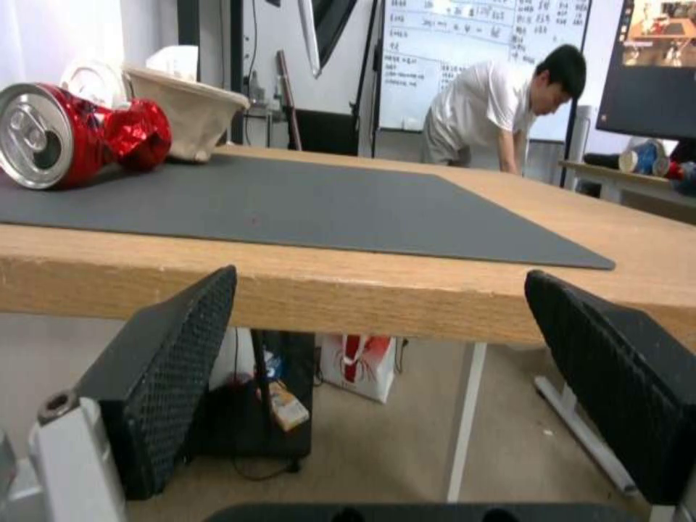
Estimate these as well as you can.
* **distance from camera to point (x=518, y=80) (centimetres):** 179.0
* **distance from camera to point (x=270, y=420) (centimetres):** 112.3
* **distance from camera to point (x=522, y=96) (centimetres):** 179.6
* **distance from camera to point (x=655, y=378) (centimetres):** 7.4
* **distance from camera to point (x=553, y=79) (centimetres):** 167.0
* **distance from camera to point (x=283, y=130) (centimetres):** 267.2
